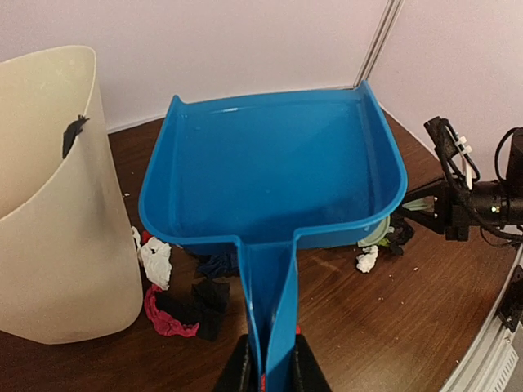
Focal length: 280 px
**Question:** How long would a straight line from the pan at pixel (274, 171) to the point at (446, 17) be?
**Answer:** 30.8 inches

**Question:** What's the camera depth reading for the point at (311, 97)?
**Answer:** 6.1 inches

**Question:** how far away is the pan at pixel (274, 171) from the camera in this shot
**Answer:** 5.5 inches

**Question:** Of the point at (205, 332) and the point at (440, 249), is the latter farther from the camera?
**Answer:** yes

